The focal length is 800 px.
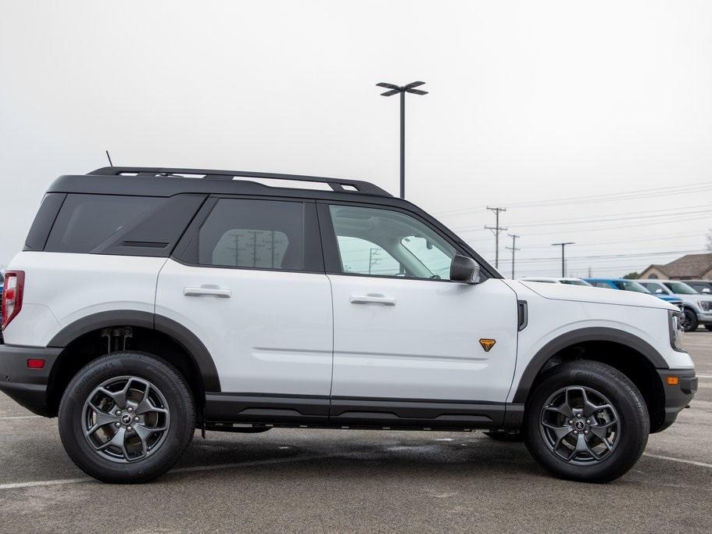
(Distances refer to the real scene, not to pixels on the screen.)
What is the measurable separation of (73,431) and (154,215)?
1.52 metres

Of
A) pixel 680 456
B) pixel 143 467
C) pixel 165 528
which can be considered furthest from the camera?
pixel 680 456

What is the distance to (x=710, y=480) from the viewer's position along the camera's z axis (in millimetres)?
5650

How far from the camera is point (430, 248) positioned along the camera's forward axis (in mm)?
5727

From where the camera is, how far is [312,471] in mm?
5712

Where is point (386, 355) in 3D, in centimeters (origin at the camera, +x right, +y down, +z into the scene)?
(20, 59, 534)

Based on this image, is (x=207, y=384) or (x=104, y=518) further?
(x=207, y=384)

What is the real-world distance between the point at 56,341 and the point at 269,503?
1793 mm

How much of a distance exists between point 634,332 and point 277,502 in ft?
8.87

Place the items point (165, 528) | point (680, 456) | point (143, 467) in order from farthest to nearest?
point (680, 456) > point (143, 467) > point (165, 528)

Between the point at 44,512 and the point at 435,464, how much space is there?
2846 mm

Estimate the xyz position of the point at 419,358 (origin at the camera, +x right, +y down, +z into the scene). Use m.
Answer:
(0.42, 0.61, 5.36)

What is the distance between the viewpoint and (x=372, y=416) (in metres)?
5.30

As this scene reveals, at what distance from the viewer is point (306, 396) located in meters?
5.29

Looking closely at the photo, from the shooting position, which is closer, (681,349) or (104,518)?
(104,518)

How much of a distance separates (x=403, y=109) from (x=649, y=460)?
18175 mm

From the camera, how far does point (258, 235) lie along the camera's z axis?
18.3 ft

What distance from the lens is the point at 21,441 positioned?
6649 mm

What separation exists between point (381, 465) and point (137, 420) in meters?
1.85

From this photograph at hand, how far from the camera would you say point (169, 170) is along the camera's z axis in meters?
5.72

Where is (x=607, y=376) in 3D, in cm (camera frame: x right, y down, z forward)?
(171, 74, 548)

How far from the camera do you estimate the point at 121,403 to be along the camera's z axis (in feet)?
17.1
